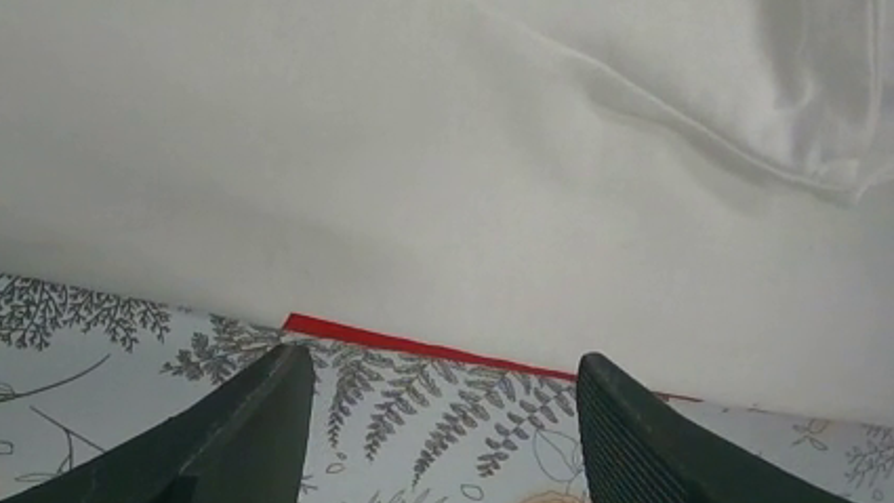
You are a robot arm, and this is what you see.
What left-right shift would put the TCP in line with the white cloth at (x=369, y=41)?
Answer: Looks like 0.7in left.
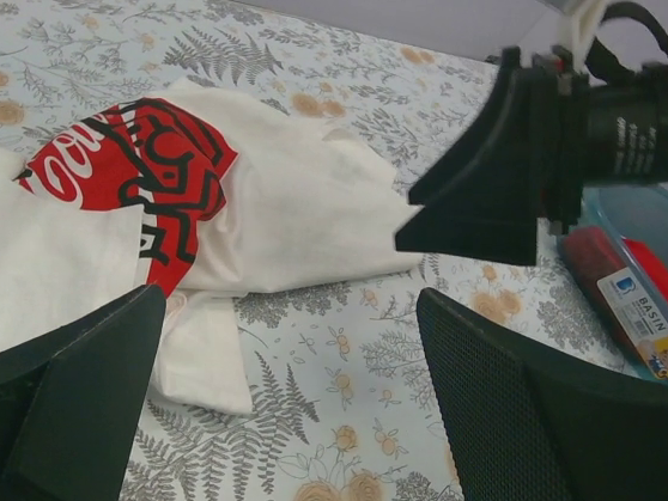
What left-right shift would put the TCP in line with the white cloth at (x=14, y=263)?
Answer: Looks like 7.1in left.
